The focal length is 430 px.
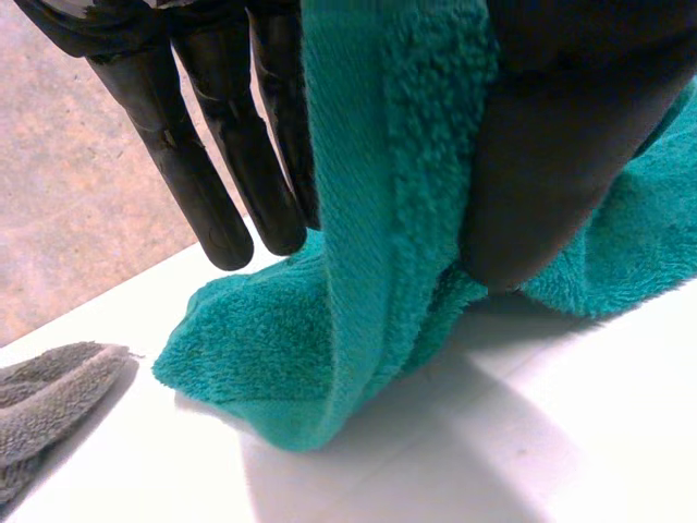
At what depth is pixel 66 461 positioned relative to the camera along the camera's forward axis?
8.70 inches

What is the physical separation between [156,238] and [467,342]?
0.541 metres

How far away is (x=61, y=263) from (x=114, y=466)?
47.1 cm

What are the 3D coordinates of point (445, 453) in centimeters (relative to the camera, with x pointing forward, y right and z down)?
(13.6, 3.1, 6.0)

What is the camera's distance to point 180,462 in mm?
184

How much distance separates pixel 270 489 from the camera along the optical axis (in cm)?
15.3

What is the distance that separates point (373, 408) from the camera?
0.167m

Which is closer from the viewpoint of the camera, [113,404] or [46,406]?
[46,406]

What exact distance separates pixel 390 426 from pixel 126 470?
0.129 meters

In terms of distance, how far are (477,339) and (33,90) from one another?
0.605 meters

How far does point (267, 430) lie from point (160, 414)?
0.086 m

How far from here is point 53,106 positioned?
1.728 ft

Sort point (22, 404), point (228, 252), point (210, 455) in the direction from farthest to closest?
1. point (22, 404)
2. point (210, 455)
3. point (228, 252)

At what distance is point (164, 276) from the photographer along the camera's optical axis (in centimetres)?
52.0

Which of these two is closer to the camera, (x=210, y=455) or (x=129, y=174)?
(x=210, y=455)

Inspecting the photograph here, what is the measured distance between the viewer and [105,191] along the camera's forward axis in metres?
0.569

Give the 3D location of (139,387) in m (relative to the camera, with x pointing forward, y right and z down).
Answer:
(0.264, -0.130, 0.076)

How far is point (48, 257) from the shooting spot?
1.844 ft

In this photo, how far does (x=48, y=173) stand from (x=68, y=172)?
22mm

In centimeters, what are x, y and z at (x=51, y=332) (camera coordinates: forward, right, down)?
(51.5, -36.2, 8.2)

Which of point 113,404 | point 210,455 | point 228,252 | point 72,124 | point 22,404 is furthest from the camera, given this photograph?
point 72,124

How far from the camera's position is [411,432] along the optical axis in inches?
5.86

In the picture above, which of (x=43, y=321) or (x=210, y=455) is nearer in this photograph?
(x=210, y=455)
